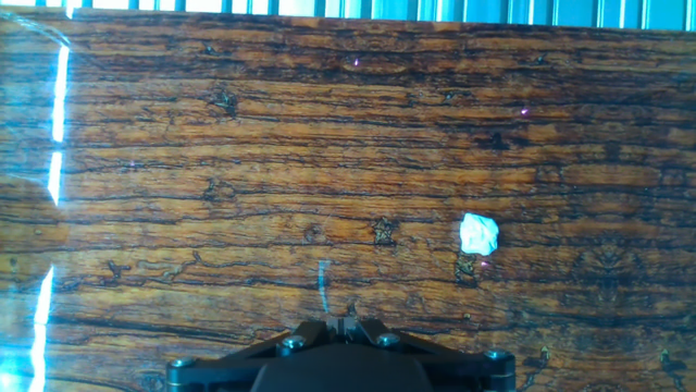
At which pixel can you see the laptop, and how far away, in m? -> I don't see any laptop in this image.
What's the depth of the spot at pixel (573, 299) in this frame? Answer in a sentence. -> The camera's distance to the spot at pixel (573, 299) comes out to 0.428 m.
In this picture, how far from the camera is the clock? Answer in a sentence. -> I'd need a view that shows the clock, and this one doesn't.
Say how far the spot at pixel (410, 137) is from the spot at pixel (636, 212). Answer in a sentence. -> The spot at pixel (636, 212) lies at a distance from the spot at pixel (410, 137) of about 0.207 m.
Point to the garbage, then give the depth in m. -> (477, 235), 0.427 m
